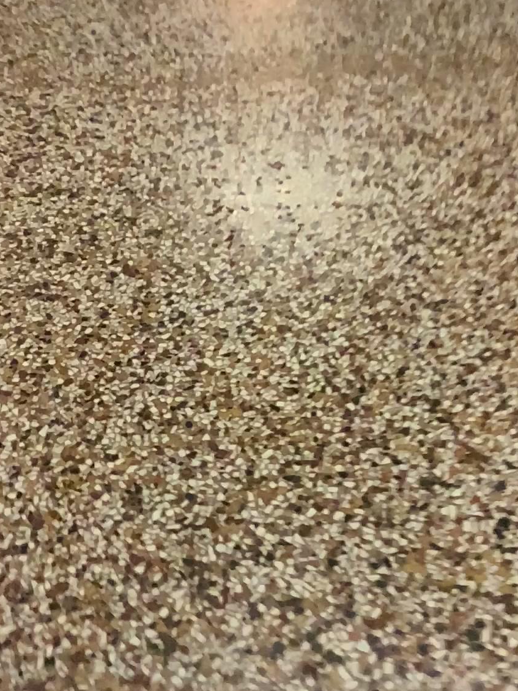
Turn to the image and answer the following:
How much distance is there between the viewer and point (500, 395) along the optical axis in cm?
158

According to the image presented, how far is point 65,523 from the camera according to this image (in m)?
1.43

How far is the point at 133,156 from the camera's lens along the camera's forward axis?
2155mm

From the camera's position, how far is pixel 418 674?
4.04 feet

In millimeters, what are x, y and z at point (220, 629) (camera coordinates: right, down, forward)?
(-51, 379, 1296)

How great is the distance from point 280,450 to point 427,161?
2.85 feet

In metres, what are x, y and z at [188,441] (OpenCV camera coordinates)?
(-0.11, 0.15, 1.54)

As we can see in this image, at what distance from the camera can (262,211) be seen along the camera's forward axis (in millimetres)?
1984

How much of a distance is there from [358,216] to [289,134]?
0.35m

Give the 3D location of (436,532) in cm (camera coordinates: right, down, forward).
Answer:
(26, 27, 139)

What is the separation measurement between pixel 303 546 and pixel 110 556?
0.28m

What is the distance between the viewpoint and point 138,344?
1.71m

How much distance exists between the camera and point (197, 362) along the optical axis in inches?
65.7

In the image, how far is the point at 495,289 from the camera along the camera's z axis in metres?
1.77

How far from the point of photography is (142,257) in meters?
1.89

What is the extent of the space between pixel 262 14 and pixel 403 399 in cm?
150
